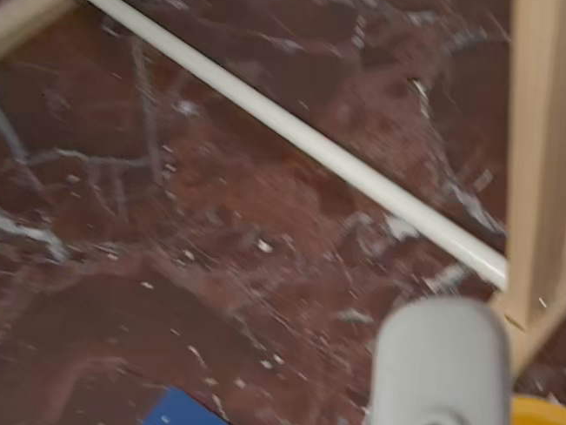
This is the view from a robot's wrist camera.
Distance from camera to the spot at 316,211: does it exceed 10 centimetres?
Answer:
yes
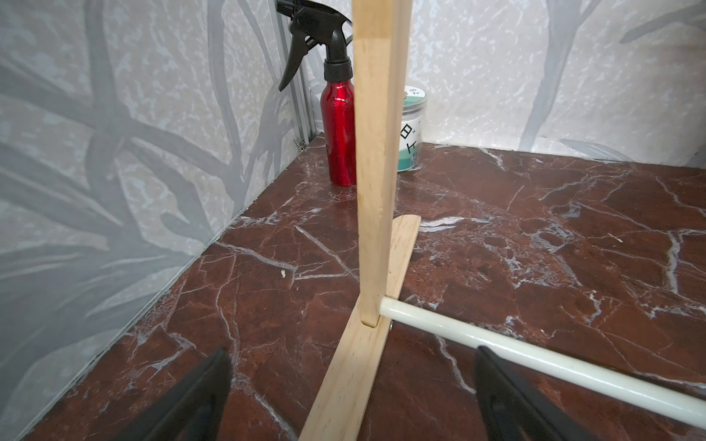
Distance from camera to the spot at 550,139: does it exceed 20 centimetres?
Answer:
yes
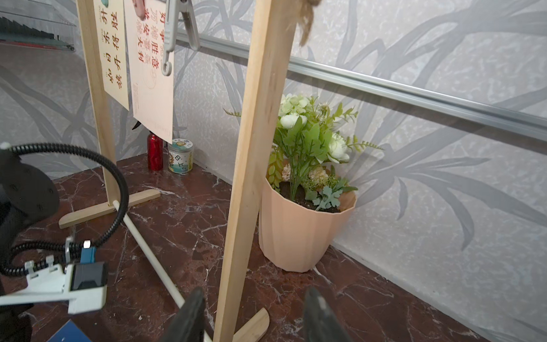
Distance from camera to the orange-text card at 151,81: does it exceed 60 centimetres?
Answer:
no
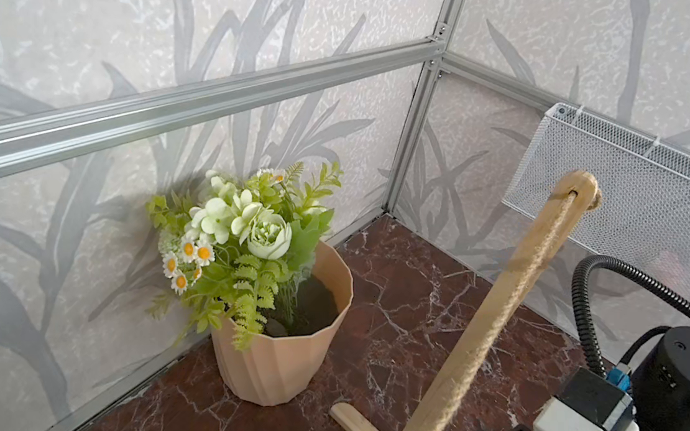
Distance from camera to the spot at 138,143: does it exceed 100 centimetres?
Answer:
no
